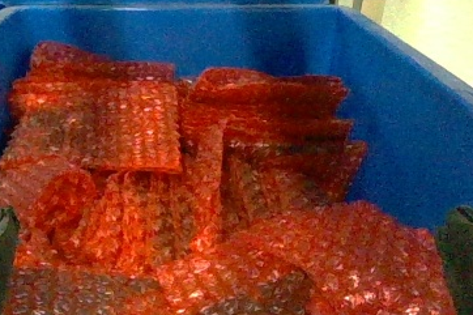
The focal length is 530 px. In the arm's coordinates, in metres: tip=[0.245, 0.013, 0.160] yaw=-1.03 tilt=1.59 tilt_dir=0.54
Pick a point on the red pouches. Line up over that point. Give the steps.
Red pouches: at (144, 173)
Where the gripper would land: below the picture
Gap right in the picture ~ -0.036 m
Gap up in the picture ~ 0.232 m
Picture right, in the arm's axes = (cos(yaw), sin(yaw)) = (cos(-1.03), sin(-1.03)) = (0.515, -0.857)
Picture up, in the arm's axes = (-sin(yaw), cos(yaw)) = (0.857, 0.515)
Move = gap right * picture right + gap up * picture up = -0.036 * (0.515, -0.857) + 0.232 * (0.857, 0.515) = (0.180, 0.150) m
Target = tip + move = (0.245, 0.013) + (0.180, 0.150) = (0.425, 0.163) m
Distance to move = sqrt(0.180**2 + 0.150**2) = 0.234 m
Already lined up (within 0.02 m)? 0.234 >= 0.02, so no
